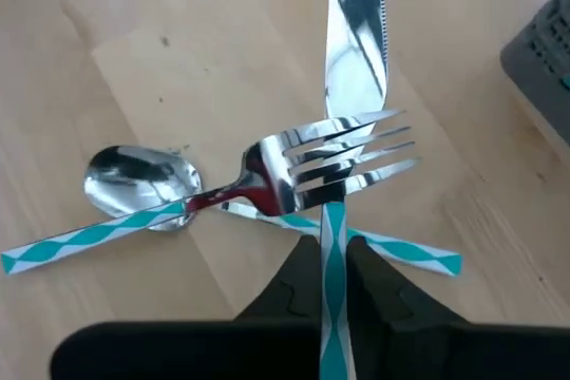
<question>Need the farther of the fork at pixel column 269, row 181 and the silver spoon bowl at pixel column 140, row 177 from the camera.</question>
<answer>the silver spoon bowl</answer>
